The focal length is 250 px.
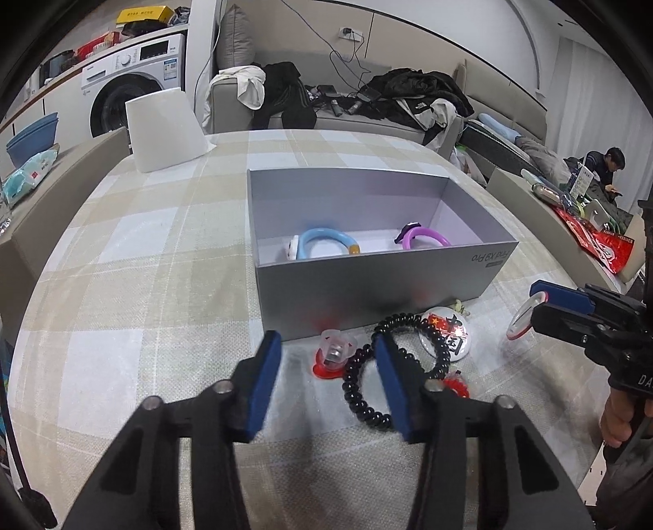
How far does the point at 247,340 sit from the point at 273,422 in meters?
0.051

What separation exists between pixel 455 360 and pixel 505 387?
0.168ft

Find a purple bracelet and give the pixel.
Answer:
(425, 232)

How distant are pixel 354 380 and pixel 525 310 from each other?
118 mm

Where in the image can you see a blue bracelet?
(323, 241)

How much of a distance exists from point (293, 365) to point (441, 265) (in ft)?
0.330

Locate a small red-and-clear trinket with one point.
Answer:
[333, 357]

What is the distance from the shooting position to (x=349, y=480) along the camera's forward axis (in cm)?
9.2

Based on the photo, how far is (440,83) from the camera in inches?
40.33

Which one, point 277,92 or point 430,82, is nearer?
point 277,92

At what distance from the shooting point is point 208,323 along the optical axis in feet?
0.467

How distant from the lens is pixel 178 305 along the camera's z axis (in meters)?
0.147

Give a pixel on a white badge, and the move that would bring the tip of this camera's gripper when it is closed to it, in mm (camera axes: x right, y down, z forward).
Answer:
(447, 328), offset (83, 0, 25)

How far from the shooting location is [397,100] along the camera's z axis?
1109 millimetres

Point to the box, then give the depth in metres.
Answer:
(367,281), 0.122 metres

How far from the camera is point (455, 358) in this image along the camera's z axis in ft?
0.468

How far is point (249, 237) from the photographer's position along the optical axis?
20.2 centimetres

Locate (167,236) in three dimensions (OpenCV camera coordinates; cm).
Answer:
(-14.3, -3.8, 19.1)

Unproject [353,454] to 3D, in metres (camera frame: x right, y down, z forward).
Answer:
(0.013, 0.088, 0.103)

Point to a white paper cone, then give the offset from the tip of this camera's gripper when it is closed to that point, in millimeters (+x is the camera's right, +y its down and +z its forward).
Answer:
(163,131), offset (-227, -240, 121)

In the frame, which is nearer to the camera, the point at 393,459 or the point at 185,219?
the point at 393,459

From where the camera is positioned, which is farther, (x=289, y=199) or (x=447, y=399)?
(x=289, y=199)

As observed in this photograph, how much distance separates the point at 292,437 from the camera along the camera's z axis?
10.6 centimetres
